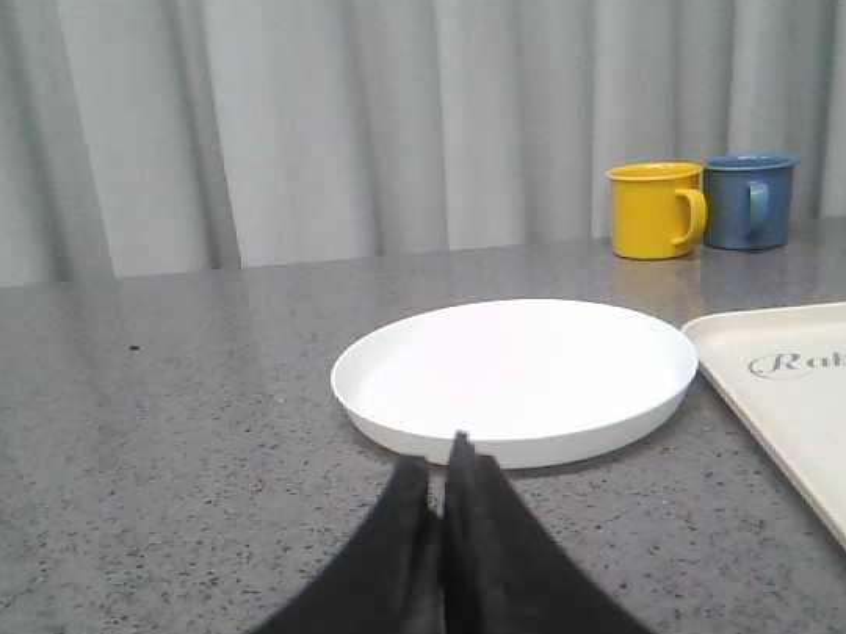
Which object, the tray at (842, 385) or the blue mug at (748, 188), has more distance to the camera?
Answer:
The blue mug
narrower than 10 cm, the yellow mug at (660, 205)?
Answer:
Yes
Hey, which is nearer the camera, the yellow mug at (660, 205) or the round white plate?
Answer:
The round white plate
